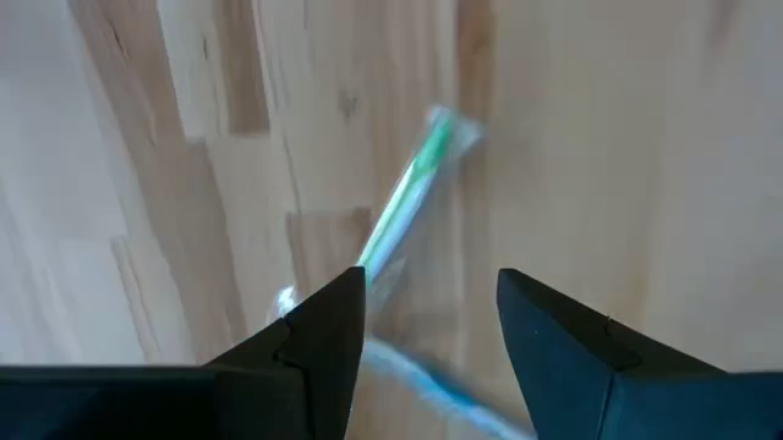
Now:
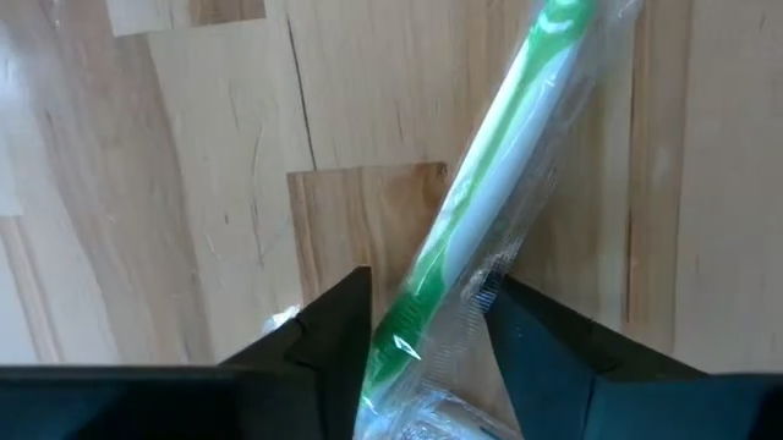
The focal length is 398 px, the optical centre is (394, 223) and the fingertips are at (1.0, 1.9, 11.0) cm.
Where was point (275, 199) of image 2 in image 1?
[280, 228]
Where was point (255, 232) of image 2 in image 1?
[267, 248]
